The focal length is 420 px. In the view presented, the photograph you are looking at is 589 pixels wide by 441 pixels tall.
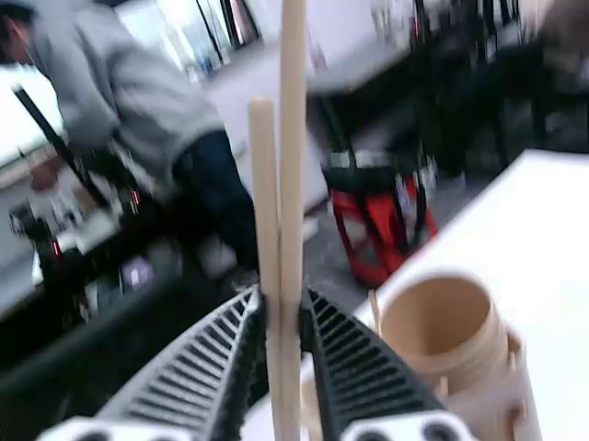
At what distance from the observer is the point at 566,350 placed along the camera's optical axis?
1.303ft

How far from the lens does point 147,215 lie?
129.0cm

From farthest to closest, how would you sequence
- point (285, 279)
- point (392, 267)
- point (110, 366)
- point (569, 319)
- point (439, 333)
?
point (392, 267)
point (110, 366)
point (569, 319)
point (439, 333)
point (285, 279)

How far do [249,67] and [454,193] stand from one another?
1.191m

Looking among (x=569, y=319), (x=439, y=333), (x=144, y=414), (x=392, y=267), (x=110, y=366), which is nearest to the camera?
(x=144, y=414)

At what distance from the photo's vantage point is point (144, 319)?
2.126ft

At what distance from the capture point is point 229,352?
0.097 metres

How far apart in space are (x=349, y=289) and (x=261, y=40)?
1283 millimetres

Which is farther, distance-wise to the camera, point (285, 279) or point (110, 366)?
point (110, 366)

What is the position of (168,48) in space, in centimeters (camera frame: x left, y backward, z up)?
(54.9, -197.6, 79.2)

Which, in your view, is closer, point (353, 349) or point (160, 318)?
point (353, 349)

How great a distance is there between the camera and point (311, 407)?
29.8cm

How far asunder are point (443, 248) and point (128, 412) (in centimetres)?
56.3

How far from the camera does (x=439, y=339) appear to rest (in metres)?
0.292

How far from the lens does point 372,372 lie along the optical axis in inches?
3.57

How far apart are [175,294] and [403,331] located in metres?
0.453

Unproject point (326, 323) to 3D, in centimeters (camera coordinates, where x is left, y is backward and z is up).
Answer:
(-1.1, -10.9, -2.8)

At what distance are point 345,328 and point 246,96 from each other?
2129 millimetres

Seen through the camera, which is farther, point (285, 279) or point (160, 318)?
point (160, 318)

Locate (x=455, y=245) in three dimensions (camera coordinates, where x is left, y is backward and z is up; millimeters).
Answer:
(-233, -578, -41)

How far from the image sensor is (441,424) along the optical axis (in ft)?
0.252

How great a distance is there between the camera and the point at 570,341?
0.404m

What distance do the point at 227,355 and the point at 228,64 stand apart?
2.121 meters
